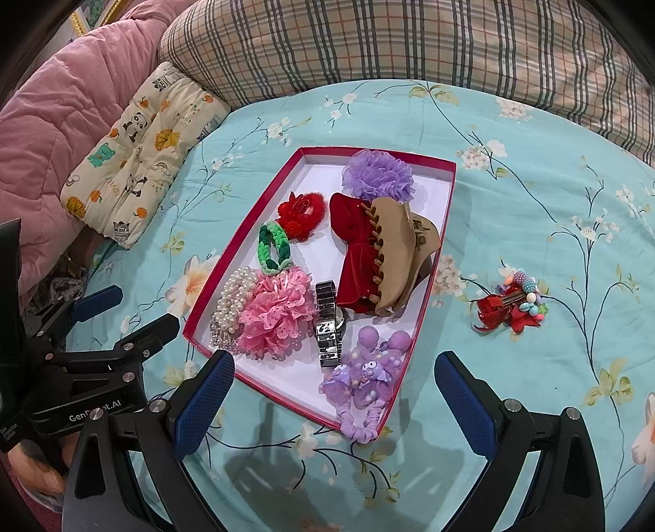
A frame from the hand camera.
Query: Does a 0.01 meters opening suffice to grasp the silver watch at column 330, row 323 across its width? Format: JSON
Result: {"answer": false}
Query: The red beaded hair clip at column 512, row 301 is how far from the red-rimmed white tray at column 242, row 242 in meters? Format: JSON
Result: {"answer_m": 0.287}
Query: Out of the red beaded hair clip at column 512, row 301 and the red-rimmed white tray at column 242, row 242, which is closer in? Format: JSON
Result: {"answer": "red beaded hair clip"}
